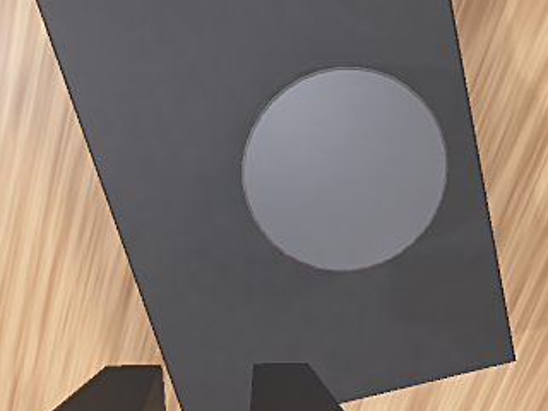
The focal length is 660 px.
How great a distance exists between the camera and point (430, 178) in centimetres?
13.0

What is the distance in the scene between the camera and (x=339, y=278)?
0.16 m

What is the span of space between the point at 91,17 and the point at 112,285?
81mm

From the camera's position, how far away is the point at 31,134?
0.617ft

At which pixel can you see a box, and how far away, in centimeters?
(192, 105), 15.4 centimeters

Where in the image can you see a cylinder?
(343,166)

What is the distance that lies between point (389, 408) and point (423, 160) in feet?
0.35

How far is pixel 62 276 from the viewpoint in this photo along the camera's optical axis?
0.20 m

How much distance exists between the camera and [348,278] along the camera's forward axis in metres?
0.16

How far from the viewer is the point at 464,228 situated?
16.1 centimetres

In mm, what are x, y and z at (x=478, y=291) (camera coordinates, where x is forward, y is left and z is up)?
(164, -51, -22)

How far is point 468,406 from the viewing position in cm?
20.7

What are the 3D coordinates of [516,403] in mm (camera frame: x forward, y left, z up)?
(207, -77, -63)

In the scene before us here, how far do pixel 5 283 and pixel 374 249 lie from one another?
121mm

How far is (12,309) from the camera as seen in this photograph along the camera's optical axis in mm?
199
